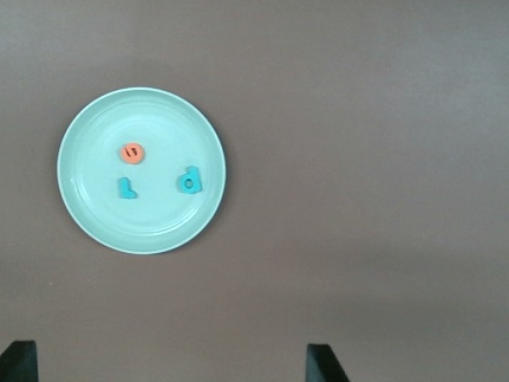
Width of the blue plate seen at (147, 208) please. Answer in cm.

roughly 19.8 centimeters

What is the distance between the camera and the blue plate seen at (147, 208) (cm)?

roughly 56.8 centimeters

